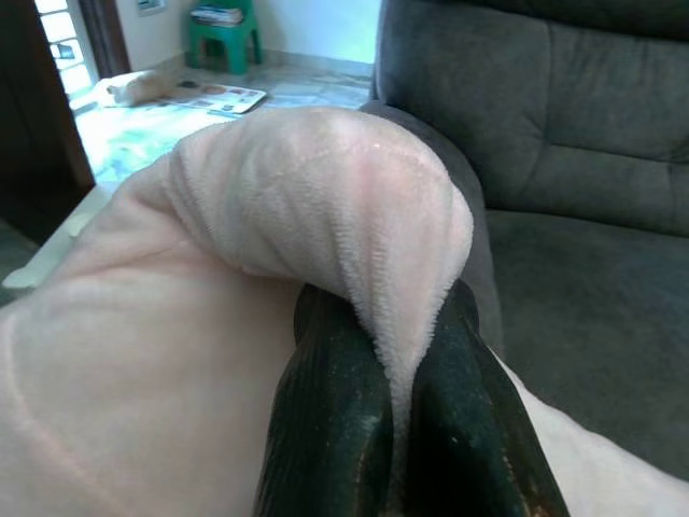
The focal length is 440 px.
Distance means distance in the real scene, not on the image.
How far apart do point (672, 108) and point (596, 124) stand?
0.404ft

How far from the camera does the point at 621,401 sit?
0.473m

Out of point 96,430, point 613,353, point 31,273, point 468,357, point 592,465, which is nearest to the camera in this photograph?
point 468,357

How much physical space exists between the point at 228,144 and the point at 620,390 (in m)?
0.539

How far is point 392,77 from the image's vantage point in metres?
0.771

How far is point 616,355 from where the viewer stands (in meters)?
0.511

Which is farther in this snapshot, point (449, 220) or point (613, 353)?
point (613, 353)

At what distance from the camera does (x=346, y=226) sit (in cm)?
6.2

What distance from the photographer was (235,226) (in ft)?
0.285

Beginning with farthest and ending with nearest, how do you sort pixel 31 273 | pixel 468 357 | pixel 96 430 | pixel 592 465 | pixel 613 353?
1. pixel 31 273
2. pixel 613 353
3. pixel 592 465
4. pixel 96 430
5. pixel 468 357

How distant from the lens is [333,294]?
0.222 feet

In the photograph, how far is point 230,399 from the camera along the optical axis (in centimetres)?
10.2

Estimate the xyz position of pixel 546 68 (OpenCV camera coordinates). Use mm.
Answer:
(327, -306, 710)

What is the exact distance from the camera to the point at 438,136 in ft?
2.434

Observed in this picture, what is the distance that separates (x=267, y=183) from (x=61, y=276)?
0.074 m

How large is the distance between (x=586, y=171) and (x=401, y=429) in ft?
2.727

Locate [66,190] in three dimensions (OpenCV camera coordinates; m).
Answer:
(-0.601, -0.139, 0.928)

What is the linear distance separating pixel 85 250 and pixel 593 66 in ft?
2.688

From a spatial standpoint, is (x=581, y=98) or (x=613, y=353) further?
(x=581, y=98)

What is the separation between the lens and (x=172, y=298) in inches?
4.32

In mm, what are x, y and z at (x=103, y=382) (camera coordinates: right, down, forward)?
(-57, 30, 101)

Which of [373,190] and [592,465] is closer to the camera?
[373,190]

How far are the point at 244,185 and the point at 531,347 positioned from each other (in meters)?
0.516
